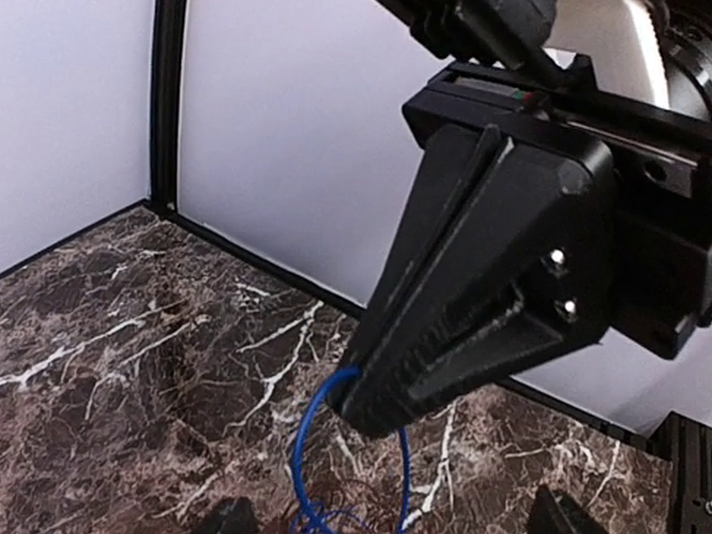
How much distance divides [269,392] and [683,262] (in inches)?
14.86

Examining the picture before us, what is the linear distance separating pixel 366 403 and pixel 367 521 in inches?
10.71

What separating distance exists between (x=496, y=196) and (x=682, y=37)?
0.086 meters

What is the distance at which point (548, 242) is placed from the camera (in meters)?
0.104

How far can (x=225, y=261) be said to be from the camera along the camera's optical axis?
22.36 inches

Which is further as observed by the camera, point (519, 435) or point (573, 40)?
point (519, 435)

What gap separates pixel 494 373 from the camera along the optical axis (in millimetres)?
129

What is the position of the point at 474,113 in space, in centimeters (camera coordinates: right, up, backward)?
(3.1, 4.0, -12.6)

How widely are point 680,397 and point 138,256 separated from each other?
633 millimetres

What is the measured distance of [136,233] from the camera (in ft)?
1.902

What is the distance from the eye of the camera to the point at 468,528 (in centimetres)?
34.3

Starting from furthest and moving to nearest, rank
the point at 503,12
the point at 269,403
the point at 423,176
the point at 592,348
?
the point at 592,348
the point at 269,403
the point at 423,176
the point at 503,12

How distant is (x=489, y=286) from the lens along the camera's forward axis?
10.8 cm

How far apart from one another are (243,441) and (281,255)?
307 millimetres

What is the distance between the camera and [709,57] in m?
0.116

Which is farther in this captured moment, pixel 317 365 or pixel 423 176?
pixel 317 365

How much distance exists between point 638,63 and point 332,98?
44.9 cm

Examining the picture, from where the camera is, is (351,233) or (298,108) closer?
(298,108)

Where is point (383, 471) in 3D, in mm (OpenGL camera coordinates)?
(21, -164, -379)

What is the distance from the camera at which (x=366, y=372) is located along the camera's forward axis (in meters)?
0.118

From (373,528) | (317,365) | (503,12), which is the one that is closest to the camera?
(503,12)

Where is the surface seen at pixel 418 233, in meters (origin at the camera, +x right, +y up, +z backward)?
(0.015, 0.008, -0.122)

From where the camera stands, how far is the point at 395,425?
125 millimetres
